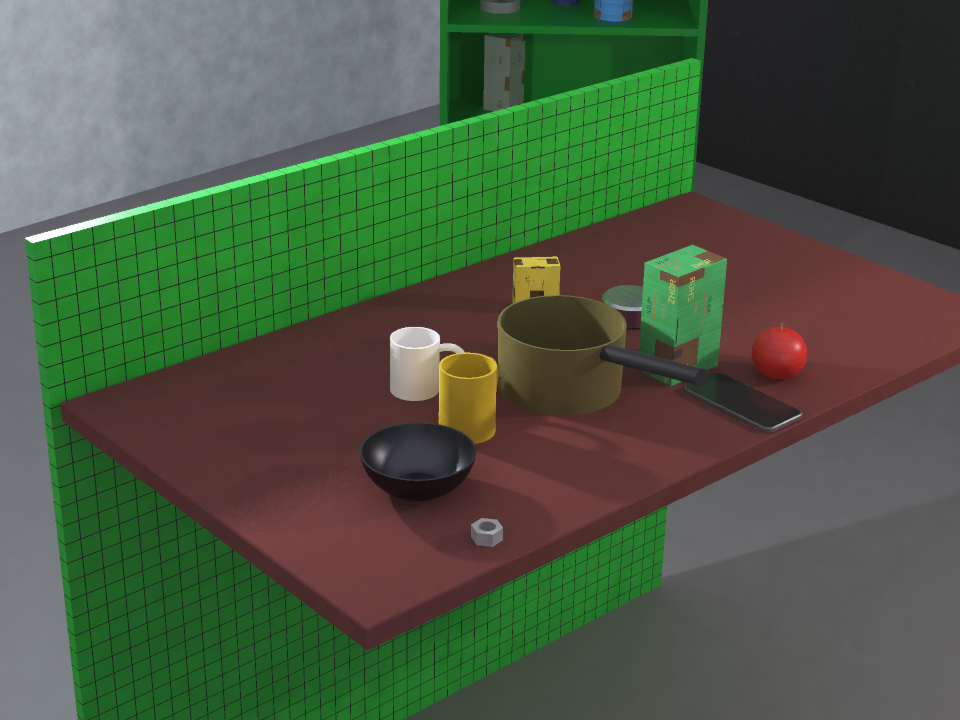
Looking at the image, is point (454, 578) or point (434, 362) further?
point (434, 362)

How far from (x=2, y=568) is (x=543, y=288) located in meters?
1.430

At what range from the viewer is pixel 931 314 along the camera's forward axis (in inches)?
101.14

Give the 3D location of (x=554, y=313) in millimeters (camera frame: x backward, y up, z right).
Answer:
(-2389, 64, 102)

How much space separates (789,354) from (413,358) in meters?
0.503

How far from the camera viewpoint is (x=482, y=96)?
4267 mm

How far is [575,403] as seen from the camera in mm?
2269

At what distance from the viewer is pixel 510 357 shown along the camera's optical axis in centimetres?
227.4

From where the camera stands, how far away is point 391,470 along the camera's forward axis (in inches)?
83.72

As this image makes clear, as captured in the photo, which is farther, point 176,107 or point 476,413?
point 176,107

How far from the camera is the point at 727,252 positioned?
276.2cm

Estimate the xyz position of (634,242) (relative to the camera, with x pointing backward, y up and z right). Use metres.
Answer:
(-2.792, 0.188, 0.247)

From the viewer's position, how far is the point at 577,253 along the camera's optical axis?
2.749 m

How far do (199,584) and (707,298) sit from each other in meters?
0.862

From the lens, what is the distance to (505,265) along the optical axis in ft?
8.867

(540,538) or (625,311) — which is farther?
(625,311)

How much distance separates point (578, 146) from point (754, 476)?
1.215m

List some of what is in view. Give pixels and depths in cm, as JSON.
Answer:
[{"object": "nut", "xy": [486, 532], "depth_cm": 198.9}, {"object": "phone", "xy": [744, 403], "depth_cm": 229.5}]
